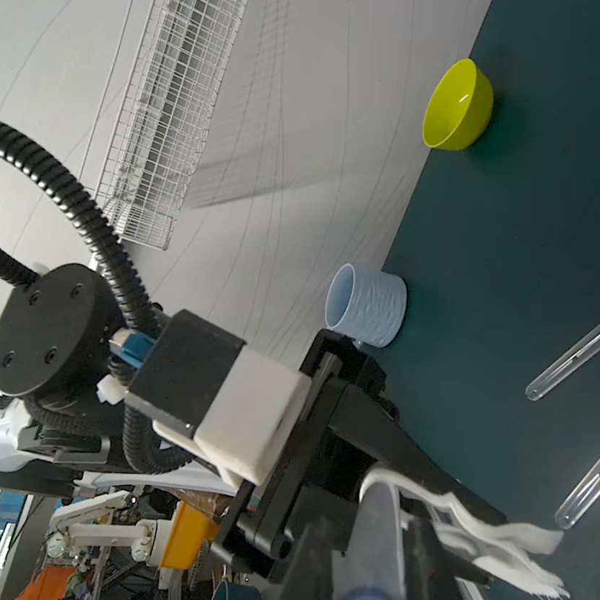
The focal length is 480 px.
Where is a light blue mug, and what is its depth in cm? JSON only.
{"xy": [368, 297], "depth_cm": 64.9}
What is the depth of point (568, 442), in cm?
38.7
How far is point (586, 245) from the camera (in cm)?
42.8
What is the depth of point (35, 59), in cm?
58.7
